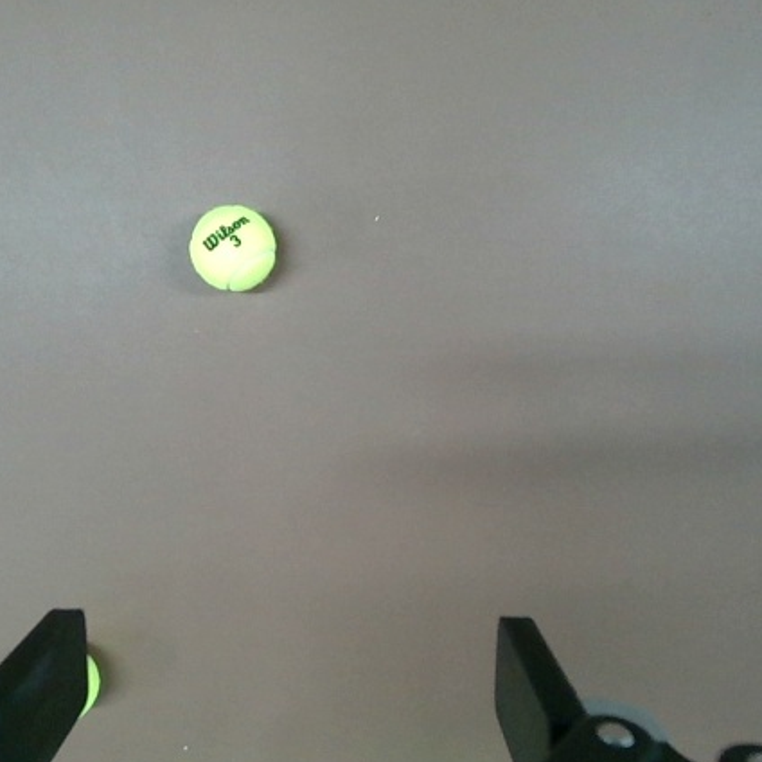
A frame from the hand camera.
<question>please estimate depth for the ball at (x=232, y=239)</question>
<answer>53.8 cm.</answer>
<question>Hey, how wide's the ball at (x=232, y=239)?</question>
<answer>6.8 cm.</answer>
